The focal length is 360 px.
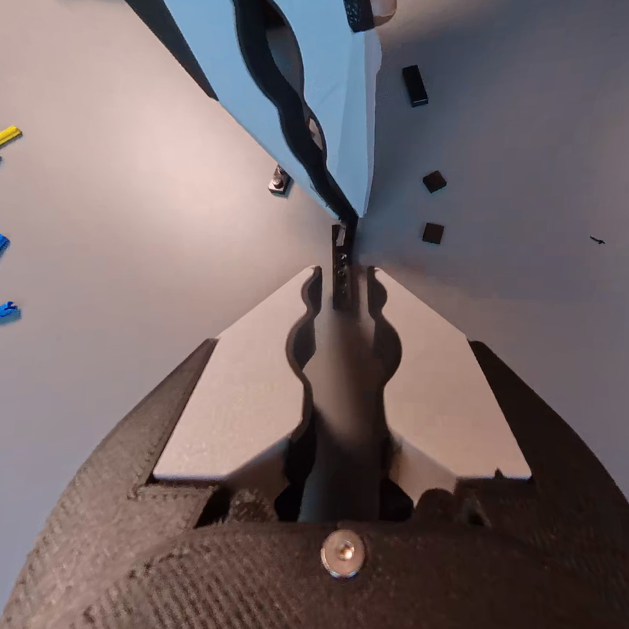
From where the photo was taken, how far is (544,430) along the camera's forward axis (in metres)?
0.069

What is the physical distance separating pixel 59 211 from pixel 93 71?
0.100 metres

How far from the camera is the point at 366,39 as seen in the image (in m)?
0.107

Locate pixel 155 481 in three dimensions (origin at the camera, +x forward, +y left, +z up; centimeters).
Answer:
(6.7, 2.7, -2.9)

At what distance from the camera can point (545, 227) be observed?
0.145 meters

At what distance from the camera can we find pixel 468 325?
142 mm

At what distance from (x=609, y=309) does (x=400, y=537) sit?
5.26 inches

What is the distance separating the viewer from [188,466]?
68mm

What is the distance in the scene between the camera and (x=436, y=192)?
0.161 meters

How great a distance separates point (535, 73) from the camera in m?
0.166

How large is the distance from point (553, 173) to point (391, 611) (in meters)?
0.175

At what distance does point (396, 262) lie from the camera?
0.156 m

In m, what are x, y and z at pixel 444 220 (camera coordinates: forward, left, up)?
(0.156, -0.059, 0.042)

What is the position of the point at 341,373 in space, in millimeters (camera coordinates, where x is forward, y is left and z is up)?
(149, -12, -24)

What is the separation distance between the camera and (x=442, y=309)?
146 millimetres
